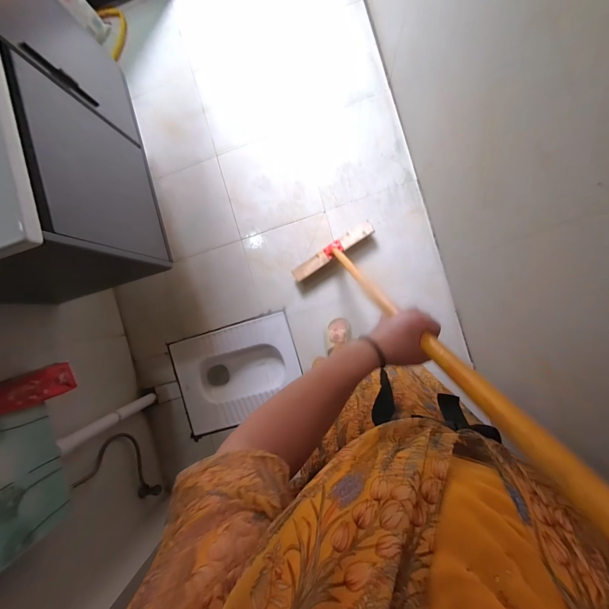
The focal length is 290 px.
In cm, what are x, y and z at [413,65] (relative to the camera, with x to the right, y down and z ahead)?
(36.1, -79.2, 97.5)

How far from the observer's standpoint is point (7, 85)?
609 mm

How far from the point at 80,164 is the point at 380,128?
1.08 m

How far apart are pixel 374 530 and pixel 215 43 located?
5.880ft

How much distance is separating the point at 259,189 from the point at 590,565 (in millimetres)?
1375

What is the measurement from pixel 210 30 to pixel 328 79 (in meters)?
0.58

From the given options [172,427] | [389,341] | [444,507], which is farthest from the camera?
[172,427]

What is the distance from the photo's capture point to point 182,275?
1.32 metres

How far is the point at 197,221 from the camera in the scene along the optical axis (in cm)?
134.9

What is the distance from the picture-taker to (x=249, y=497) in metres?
0.23

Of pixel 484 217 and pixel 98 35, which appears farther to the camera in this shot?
pixel 98 35

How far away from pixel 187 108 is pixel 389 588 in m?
1.67

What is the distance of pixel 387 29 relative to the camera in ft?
3.59

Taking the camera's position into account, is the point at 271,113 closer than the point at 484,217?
No

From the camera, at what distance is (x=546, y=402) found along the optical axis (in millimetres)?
774

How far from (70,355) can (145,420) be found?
41.6 cm

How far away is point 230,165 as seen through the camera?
1341mm

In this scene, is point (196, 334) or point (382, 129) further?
point (196, 334)

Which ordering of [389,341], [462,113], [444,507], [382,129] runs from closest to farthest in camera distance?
1. [444,507]
2. [389,341]
3. [462,113]
4. [382,129]

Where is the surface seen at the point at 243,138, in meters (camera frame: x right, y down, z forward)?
(-0.277, -0.752, 1.332)

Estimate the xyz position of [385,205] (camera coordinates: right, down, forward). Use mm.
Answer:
(340, -414, 1231)

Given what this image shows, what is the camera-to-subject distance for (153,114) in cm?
134.2

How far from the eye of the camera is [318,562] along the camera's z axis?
0.17m
